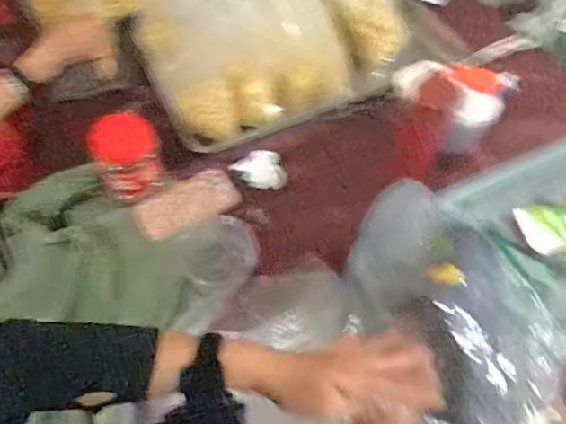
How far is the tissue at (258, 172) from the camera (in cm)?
92.9
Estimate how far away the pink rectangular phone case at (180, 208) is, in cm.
90.1
